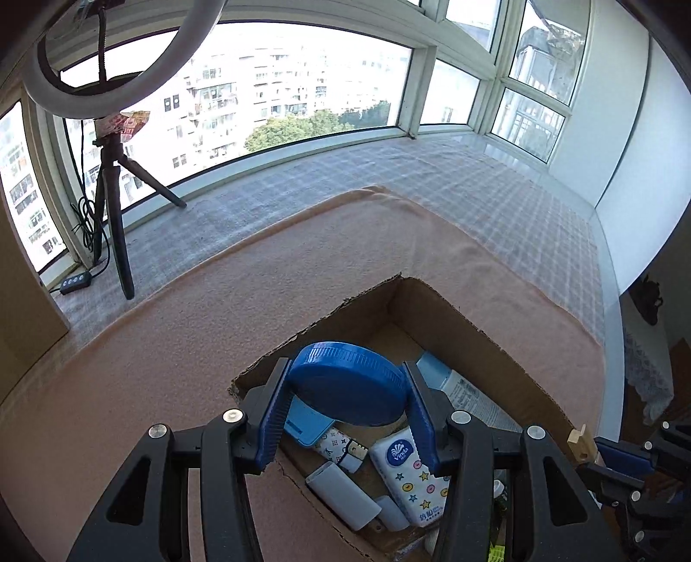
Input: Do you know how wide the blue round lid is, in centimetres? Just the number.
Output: 4.5
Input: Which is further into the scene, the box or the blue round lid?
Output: box
